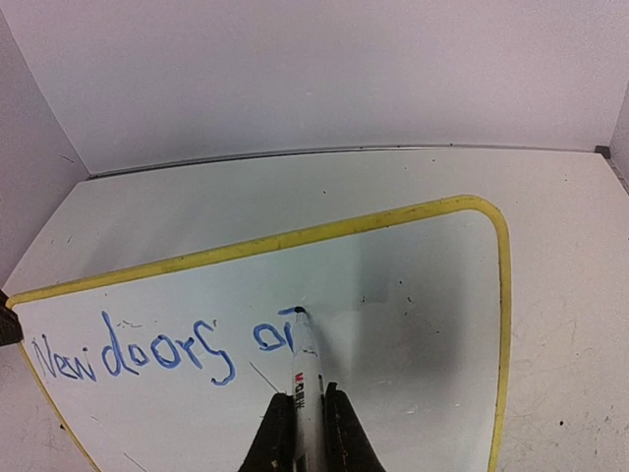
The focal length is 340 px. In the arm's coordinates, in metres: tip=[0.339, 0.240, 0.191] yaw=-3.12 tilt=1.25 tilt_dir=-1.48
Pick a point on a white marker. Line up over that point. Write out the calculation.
White marker: pixel (307, 363)
Going straight down, the gripper lands at: (361, 469)
Gap right in the image ≈ -0.003 m
Gap up in the image ≈ 0.017 m
Image right, in the arm's axes = (cos(yaw), sin(yaw)) = (cos(-3.12), sin(-3.12)) = (-1.000, -0.022)
Image up, in the arm's axes = (-sin(yaw), cos(yaw)) = (0.022, -1.000)
Move = gap right × image right + gap up × image up = -0.003 × (-1.000, -0.022) + 0.017 × (0.022, -1.000) = (0.003, -0.017) m
New position = tip + move = (0.339, 0.240) + (0.003, -0.017) = (0.342, 0.223) m
Length of the move = √(0.003² + (-0.017)²) = 0.017 m
Lined up before moving (within 0.02 m)? 0.017 < 0.02, so yes
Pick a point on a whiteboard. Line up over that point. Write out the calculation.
Whiteboard: pixel (151, 361)
Going straight down, the gripper lands at: (361, 469)
Gap right in the image ≈ -0.094 m
Gap up in the image ≈ 0.037 m
Image right, in the arm's axes = (cos(yaw), sin(yaw)) = (cos(-3.12), sin(-3.12)) = (-1.000, -0.022)
Image up, in the arm's axes = (-sin(yaw), cos(yaw)) = (0.022, -1.000)
Move = gap right × image right + gap up × image up = -0.094 × (-1.000, -0.022) + 0.037 × (0.022, -1.000) = (0.095, -0.035) m
New position = tip + move = (0.339, 0.240) + (0.095, -0.035) = (0.434, 0.205) m
Length of the move = √(0.095² + (-0.035)²) = 0.101 m
Lined up before moving (within 0.02 m)? 0.101 ≥ 0.02, so no
